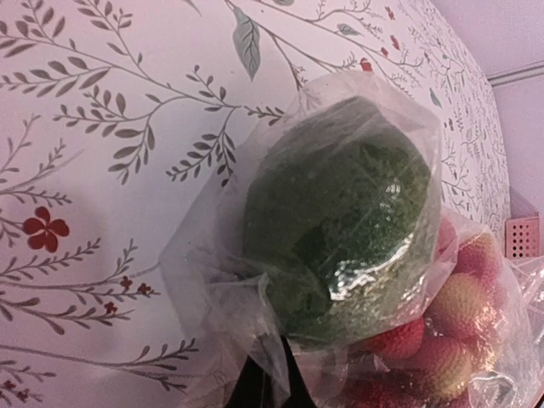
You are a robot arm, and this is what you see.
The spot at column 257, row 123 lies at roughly 12.1 cm from the camera.
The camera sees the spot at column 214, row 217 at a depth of 10.7 cm.
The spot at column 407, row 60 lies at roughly 22.6 cm from the camera.
